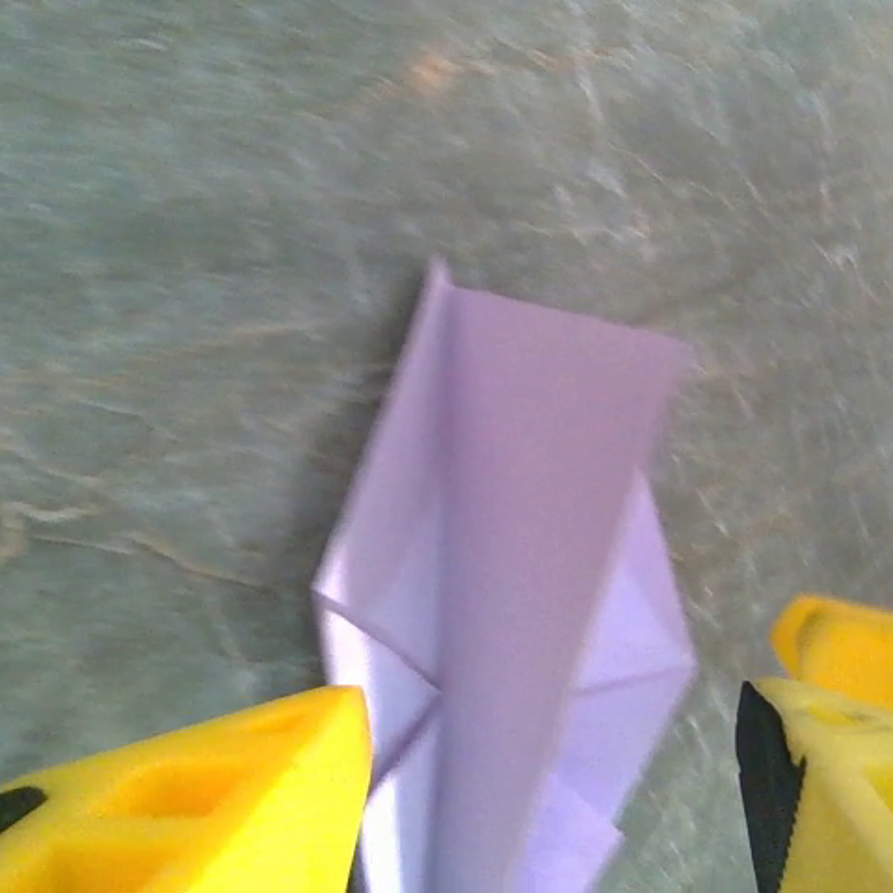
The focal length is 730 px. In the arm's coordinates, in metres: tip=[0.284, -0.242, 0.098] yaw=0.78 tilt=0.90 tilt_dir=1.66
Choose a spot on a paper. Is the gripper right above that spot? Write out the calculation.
Paper: pixel (497, 599)
Where the gripper would land: (303, 668)
Offset right in the image ~ 0.032 m
Offset up in the image ~ 0.015 m
Image right, in the arm's axes = (cos(yaw), sin(yaw)) = (cos(0.78), sin(0.78)) = (0.711, 0.703)
Image up, in the arm's axes = (-sin(yaw), cos(yaw)) = (-0.703, 0.711)
Move = offset right * image right + offset up * image up = 0.032 * (0.711, 0.703) + 0.015 * (-0.703, 0.711) = (0.012, 0.033) m
Goal = tip + move = (0.284, -0.242) + (0.012, 0.033) = (0.296, -0.209) m
Distance to move = sqrt(0.012**2 + 0.033**2) = 0.035 m
Lined up (within 0.02 m)? 0.035 >= 0.02, so no
